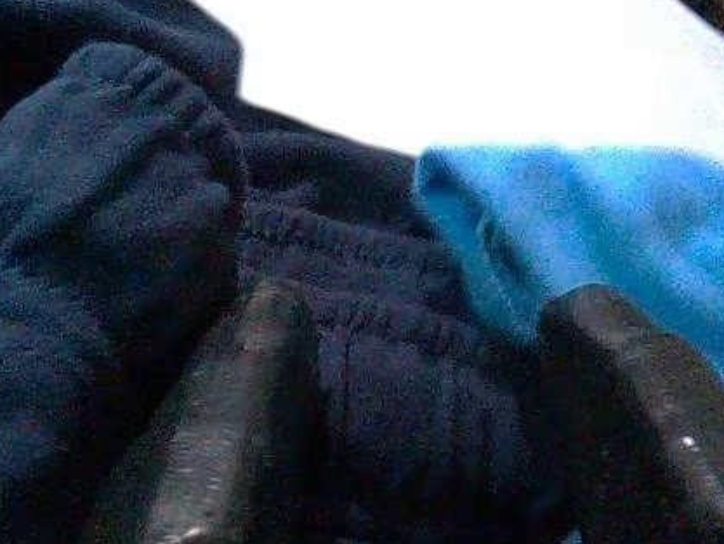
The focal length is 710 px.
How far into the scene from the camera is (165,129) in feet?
0.315

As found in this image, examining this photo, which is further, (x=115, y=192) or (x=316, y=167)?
(x=316, y=167)

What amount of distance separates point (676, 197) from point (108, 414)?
0.097 m

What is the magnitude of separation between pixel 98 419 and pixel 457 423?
54mm

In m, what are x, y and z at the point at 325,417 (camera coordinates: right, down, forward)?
(-0.006, 0.022, 0.106)

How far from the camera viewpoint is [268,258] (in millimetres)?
138

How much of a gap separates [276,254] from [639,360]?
0.270 ft

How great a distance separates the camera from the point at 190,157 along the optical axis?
0.325ft

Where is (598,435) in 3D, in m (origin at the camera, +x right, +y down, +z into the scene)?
(0.026, 0.018, 0.076)

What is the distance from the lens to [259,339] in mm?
79

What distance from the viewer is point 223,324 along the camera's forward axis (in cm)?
8.5

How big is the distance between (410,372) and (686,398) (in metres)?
0.053

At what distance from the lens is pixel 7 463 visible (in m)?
0.067

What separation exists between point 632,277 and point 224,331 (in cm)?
6.6

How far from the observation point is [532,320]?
0.110m

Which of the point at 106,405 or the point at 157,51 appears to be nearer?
the point at 106,405

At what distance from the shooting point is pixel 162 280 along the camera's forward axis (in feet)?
0.287

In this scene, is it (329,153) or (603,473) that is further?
(329,153)

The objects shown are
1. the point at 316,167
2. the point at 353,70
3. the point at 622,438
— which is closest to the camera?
the point at 622,438

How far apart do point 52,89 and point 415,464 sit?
0.239ft

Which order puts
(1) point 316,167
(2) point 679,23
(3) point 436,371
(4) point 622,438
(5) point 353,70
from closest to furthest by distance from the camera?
1. (4) point 622,438
2. (3) point 436,371
3. (1) point 316,167
4. (5) point 353,70
5. (2) point 679,23

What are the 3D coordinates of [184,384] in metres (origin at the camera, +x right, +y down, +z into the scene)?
(-0.018, 0.012, 0.073)

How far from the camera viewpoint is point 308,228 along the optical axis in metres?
0.143
